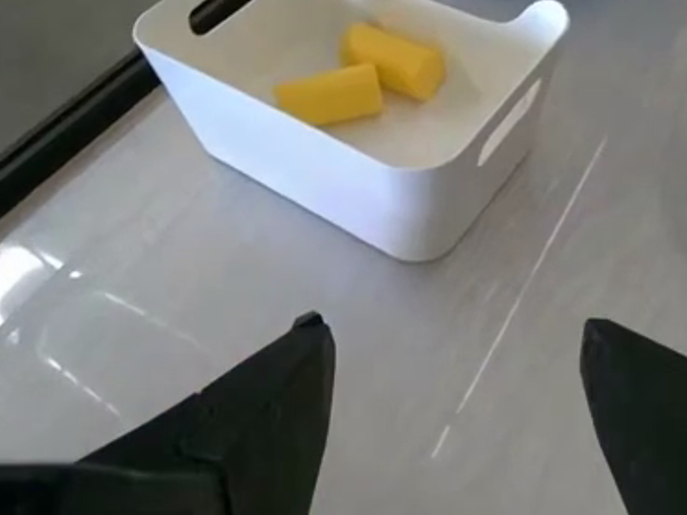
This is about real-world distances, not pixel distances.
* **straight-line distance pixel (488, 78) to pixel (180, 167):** 19.4 cm
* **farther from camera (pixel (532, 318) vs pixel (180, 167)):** Pixel (180, 167)
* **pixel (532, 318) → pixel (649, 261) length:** 7.2 cm
